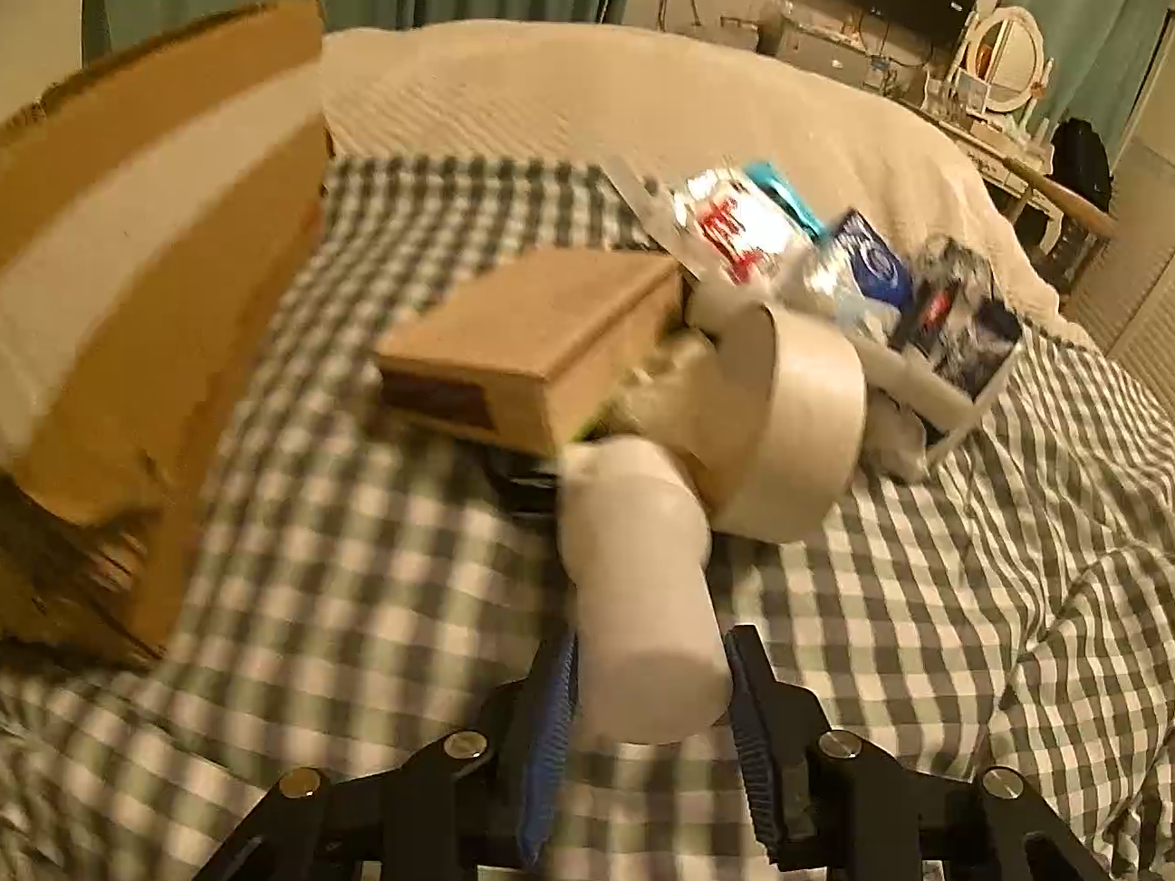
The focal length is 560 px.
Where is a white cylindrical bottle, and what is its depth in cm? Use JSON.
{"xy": [638, 586], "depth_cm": 11.7}
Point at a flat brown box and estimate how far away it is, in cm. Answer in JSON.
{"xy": [534, 340], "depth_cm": 16.5}
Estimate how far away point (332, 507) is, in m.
0.16
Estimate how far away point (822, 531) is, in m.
0.21
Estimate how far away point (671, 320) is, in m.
0.23
